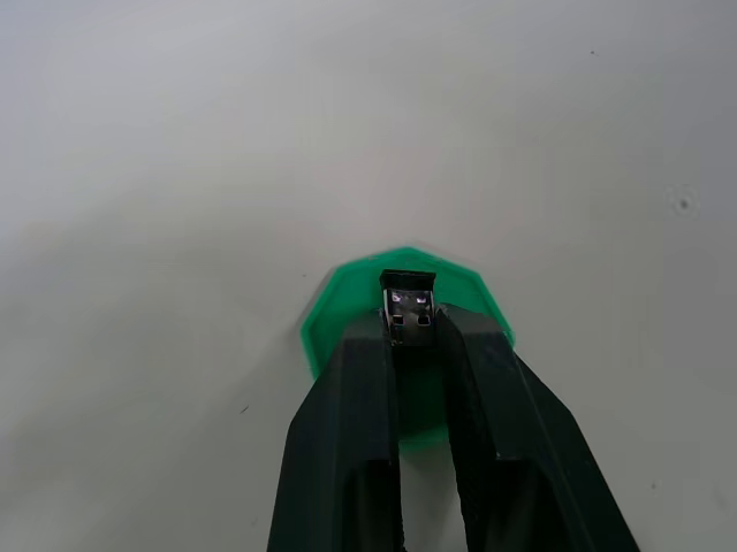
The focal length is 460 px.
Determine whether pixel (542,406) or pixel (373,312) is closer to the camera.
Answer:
pixel (542,406)
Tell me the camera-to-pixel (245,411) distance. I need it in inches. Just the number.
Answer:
4.0
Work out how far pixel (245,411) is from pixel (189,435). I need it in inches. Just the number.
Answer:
0.5
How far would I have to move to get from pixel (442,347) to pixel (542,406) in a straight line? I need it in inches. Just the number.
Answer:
1.1
